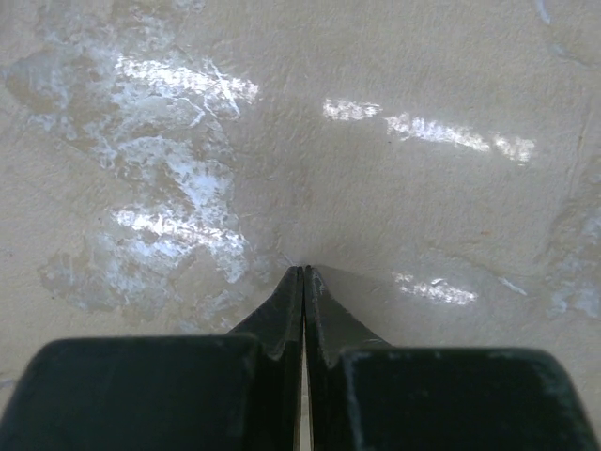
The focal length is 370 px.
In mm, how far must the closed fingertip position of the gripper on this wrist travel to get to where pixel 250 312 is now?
31

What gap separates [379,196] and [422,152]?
0.023 meters

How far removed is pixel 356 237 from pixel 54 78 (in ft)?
0.449

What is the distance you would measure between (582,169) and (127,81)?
0.176 meters

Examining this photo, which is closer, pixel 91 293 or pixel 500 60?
pixel 500 60

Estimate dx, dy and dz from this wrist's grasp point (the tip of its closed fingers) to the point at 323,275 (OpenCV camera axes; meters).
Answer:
(0.008, 0.000, 0.003)

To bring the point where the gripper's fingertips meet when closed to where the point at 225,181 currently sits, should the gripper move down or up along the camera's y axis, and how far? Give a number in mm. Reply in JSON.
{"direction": "up", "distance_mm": 38}

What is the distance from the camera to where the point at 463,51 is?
130 millimetres

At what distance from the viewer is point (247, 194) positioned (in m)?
0.149

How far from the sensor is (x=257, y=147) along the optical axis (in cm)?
14.4

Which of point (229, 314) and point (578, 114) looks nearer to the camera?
point (578, 114)

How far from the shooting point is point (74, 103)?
0.486 ft

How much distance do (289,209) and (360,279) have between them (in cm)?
4.0

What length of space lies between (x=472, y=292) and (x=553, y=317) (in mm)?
34

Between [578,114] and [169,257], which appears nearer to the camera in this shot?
[578,114]

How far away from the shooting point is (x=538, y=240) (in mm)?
140

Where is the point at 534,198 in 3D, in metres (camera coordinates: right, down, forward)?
(0.085, -0.012, 0.137)

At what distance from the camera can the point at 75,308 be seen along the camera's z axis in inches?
6.61

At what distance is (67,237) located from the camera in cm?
16.1

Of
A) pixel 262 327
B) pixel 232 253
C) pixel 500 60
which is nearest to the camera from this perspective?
pixel 262 327

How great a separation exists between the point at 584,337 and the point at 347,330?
0.397ft

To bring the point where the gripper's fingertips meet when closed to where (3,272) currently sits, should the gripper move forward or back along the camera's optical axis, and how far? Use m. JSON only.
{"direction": "forward", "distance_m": 0.019}

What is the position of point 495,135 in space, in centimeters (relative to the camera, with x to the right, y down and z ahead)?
(6.9, -3.5, 13.4)

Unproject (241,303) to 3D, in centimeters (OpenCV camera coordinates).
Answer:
(-2.8, 3.1, 15.9)

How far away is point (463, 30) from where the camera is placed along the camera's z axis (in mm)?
128

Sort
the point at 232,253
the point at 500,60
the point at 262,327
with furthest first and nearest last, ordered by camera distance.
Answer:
the point at 232,253 > the point at 500,60 > the point at 262,327

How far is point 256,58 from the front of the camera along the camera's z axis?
0.137 meters
